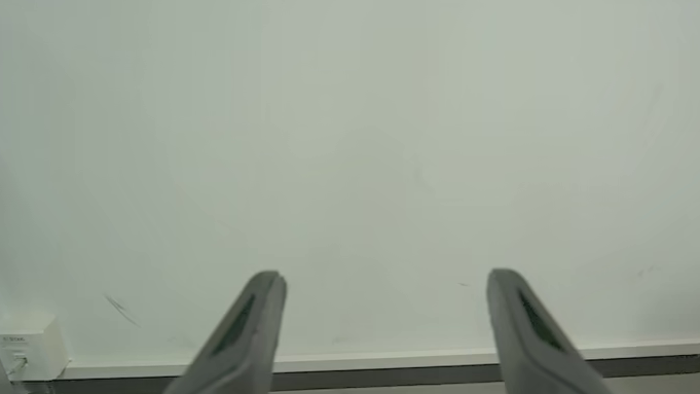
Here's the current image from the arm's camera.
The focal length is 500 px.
The distance between the camera and the surface at (254,234) comes out to 28.9 inches.
Relative to the camera, the surface at (433,329) sits at a depth of 31.1 inches.
The surface at (273,162) lies at roughly 27.5 inches from the camera.
Of the surface at (389,377) and the surface at (603,41), the lower depth value goes to the surface at (603,41).
Of the surface at (162,41) and the surface at (256,327), the shallower in depth is the surface at (256,327).
A string stretched from the surface at (433,329) to the surface at (273,162) would measure 14.4 inches.
Going straight from the surface at (389,377) to the surface at (254,234) covers 13.2 inches.
